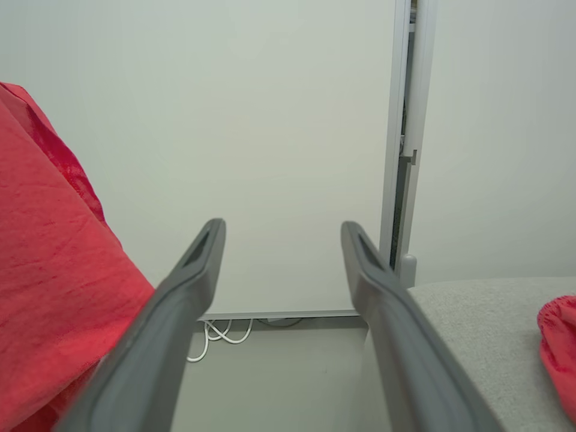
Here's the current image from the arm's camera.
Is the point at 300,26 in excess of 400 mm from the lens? yep
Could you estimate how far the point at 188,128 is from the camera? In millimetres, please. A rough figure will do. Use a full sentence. By my estimate, the point at 188,128 is 634 mm from the camera.
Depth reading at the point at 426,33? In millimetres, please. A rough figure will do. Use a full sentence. The camera sees the point at 426,33 at a depth of 564 mm.
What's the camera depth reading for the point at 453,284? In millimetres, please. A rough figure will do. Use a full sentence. The point at 453,284 has a depth from the camera of 442 mm.
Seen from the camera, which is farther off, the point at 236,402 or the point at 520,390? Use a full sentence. As for the point at 236,402 and the point at 520,390, the farther away is the point at 236,402.
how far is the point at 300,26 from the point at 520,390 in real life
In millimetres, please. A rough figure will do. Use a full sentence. The real-world distance between the point at 520,390 and the point at 300,26 is approximately 638 mm.
